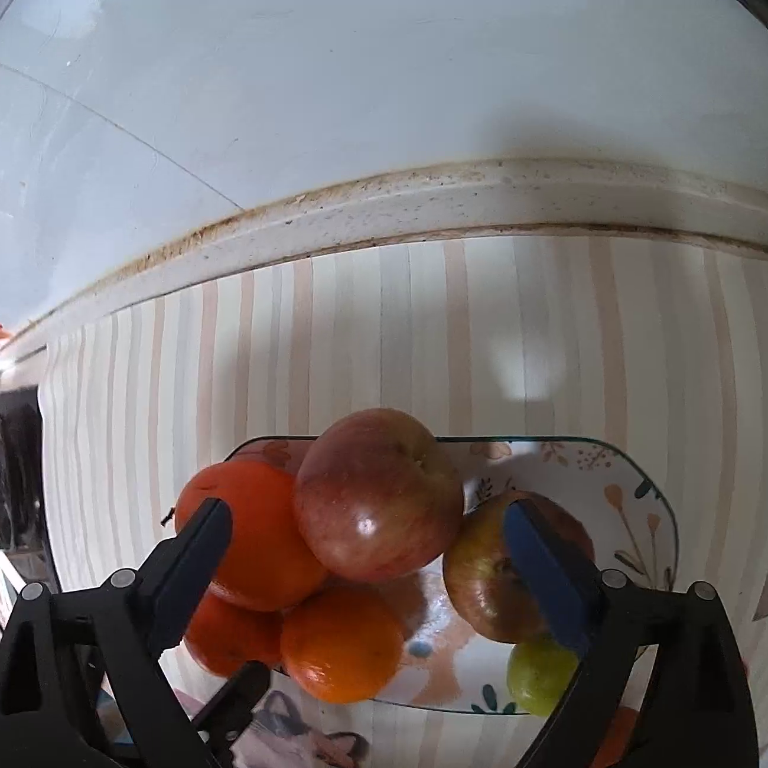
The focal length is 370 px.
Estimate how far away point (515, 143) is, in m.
0.124
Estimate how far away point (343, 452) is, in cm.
12.1
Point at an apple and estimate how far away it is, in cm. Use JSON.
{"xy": [377, 491], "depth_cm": 11.4}
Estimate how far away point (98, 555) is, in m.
0.302
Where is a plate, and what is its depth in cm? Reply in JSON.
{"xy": [456, 670], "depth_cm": 16.3}
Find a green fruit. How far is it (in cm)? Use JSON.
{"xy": [541, 667], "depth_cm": 11.2}
